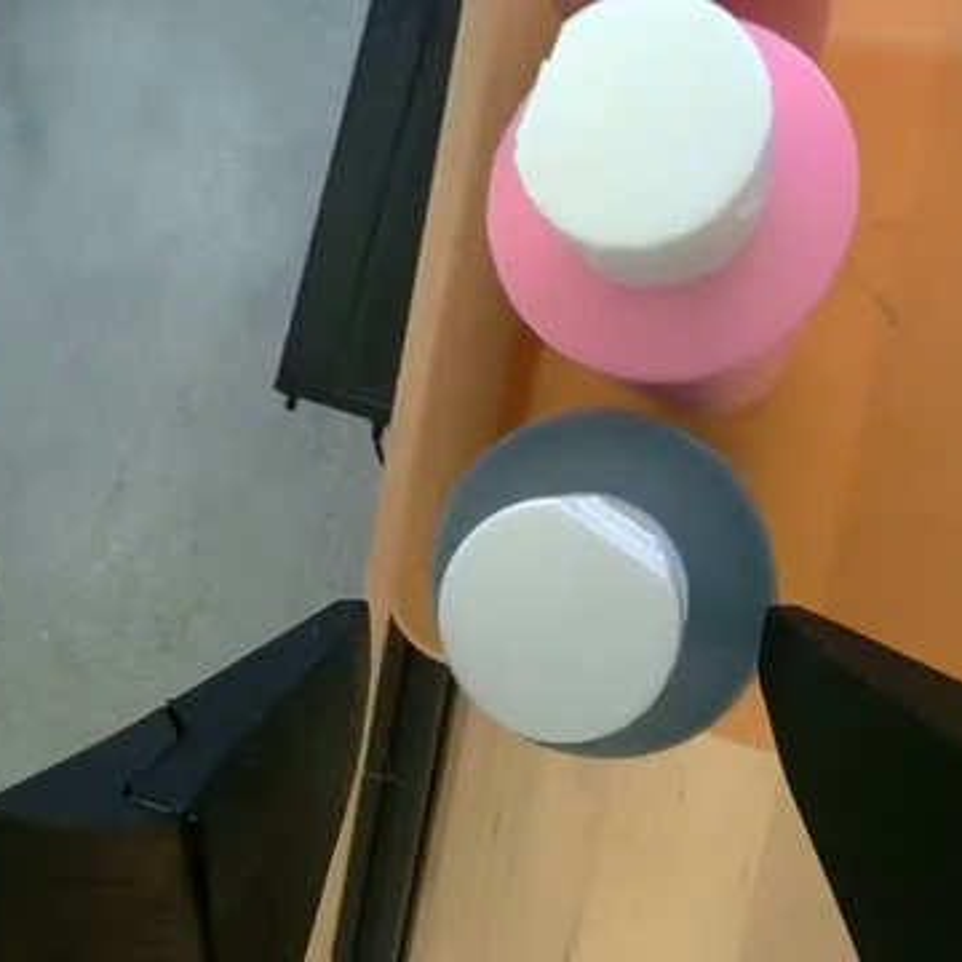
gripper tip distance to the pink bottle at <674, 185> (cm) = 6
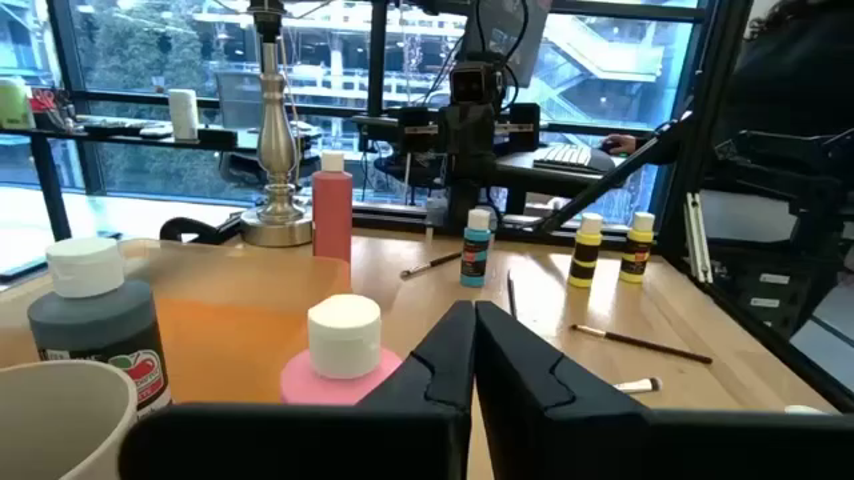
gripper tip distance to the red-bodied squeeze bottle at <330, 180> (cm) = 42
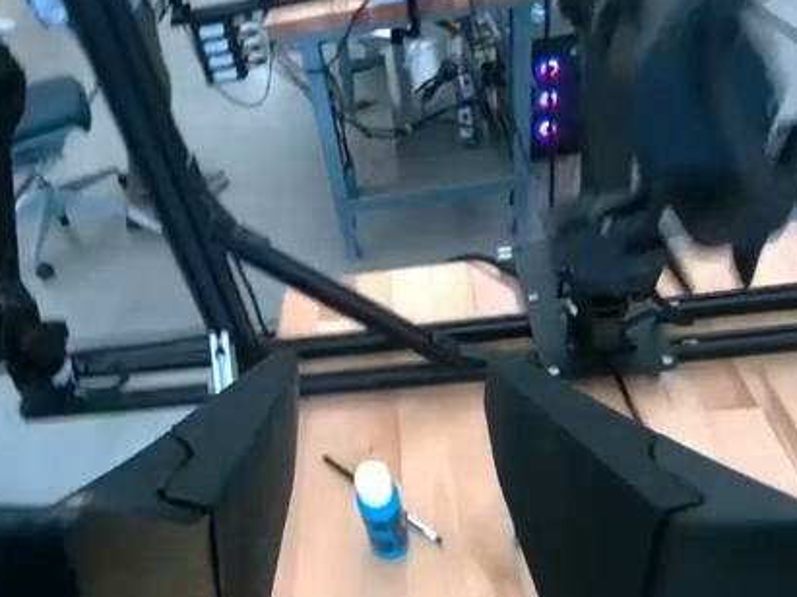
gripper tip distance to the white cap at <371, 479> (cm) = 40
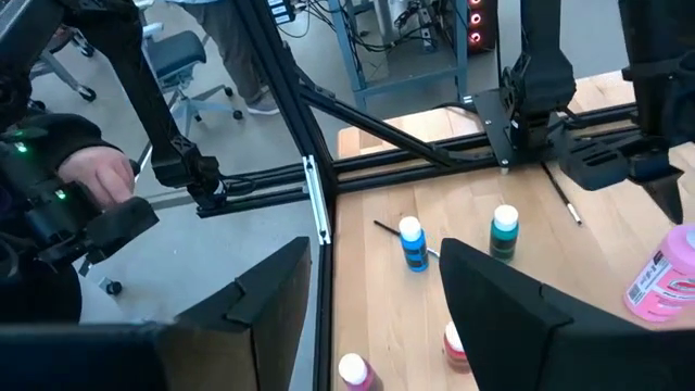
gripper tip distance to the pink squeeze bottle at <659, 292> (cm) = 42
